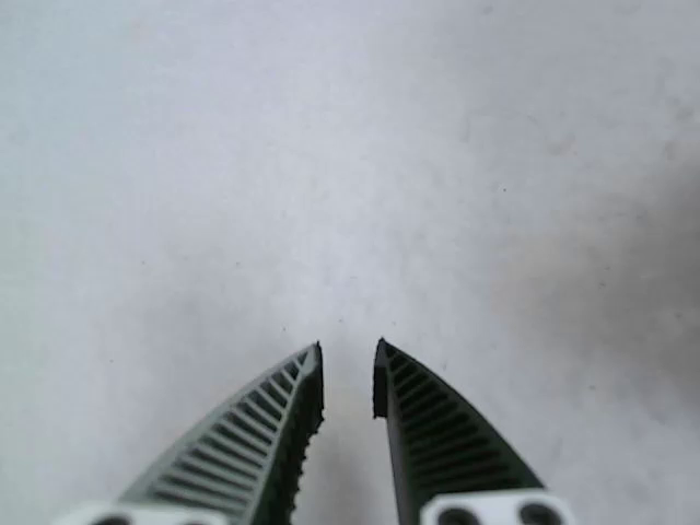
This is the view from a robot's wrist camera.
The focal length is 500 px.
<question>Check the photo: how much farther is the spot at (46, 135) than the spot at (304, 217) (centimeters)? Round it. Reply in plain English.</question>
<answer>Roughly 5cm farther from the camera.</answer>
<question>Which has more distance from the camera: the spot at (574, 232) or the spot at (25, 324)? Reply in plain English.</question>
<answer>It's the spot at (25, 324).</answer>
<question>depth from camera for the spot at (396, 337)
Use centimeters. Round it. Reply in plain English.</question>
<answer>Roughly 19cm from the viewpoint.</answer>
